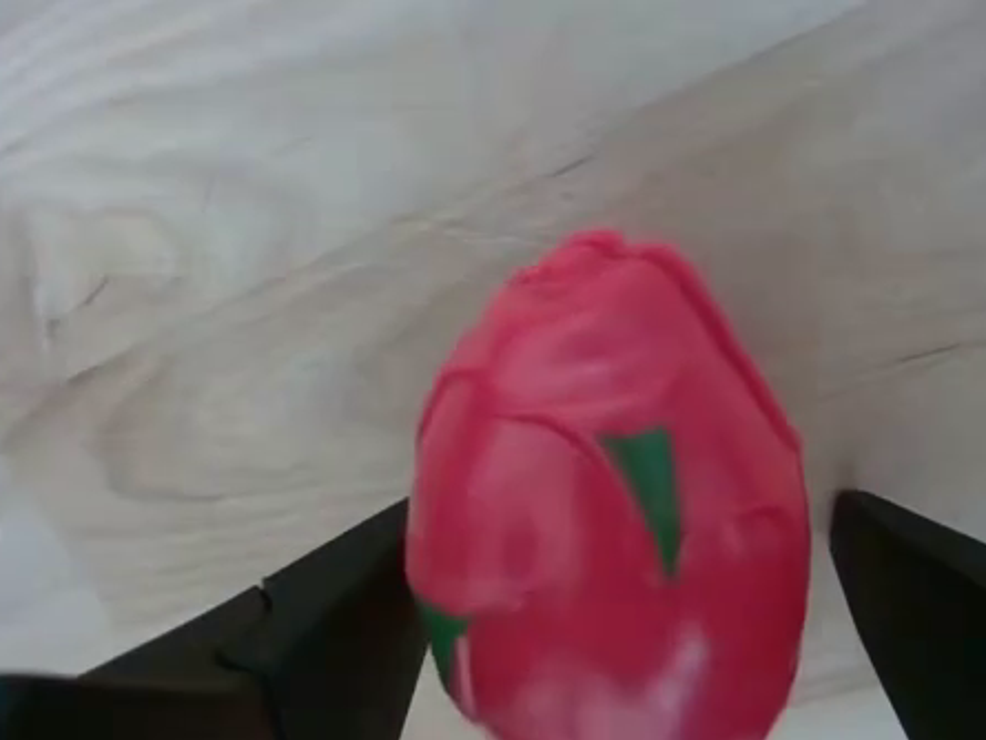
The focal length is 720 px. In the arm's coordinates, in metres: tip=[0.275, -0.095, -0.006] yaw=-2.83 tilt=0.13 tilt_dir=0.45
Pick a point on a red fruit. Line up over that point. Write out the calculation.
Red fruit: at (610, 541)
Where the gripper would land: (646, 531)
Offset right in the picture ≈ -0.002 m
Offset up in the picture ≈ 0.021 m
Picture right, in the arm's axes = (cos(yaw), sin(yaw)) = (cos(-2.83), sin(-2.83)) = (-0.952, -0.307)
Picture up, in the arm's axes = (-sin(yaw), cos(yaw)) = (0.307, -0.952)
Move = offset right × picture right + offset up × picture up = -0.002 × (-0.952, -0.307) + 0.021 × (0.307, -0.952) = (0.008, -0.019) m
New position = tip + move = (0.275, -0.095) + (0.008, -0.019) = (0.283, -0.114) m
Distance to move = √(0.008² + (-0.019)²) = 0.021 m
Lined up to begin with (within 0.02 m)? 0.021 ≥ 0.02, so no
